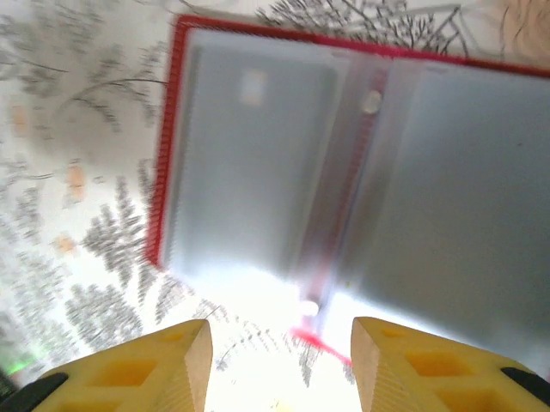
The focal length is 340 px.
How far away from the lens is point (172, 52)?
133 mm

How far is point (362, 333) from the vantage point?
0.083 metres

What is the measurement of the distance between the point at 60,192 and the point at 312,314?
15.7cm

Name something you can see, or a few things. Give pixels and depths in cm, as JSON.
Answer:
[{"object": "open card holder", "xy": [259, 172], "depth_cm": 12.4}]

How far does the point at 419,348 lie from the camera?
71 mm

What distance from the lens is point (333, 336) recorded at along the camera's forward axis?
0.122 m

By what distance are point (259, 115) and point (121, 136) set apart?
3.00 inches

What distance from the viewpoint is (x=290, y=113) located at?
0.114 m

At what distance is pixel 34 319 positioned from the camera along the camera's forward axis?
0.230 meters

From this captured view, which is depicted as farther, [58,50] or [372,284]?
[58,50]

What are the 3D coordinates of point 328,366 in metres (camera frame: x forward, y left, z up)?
(0.127, -0.019, -0.061)

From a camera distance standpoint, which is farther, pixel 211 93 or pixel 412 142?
pixel 211 93

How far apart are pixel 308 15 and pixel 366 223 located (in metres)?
0.069

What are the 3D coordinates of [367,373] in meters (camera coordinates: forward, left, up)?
(0.079, -0.021, -0.040)

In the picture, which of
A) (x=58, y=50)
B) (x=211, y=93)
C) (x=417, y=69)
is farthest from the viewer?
(x=58, y=50)

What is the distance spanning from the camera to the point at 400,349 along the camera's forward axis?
0.071 meters

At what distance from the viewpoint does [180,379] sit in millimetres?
67

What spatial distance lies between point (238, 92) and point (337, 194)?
0.169ft
